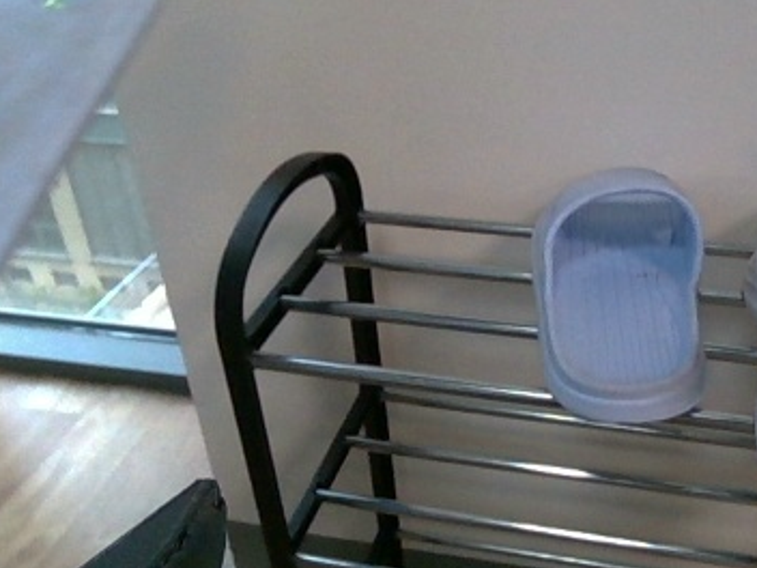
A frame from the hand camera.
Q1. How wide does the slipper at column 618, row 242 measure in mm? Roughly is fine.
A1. about 86 mm

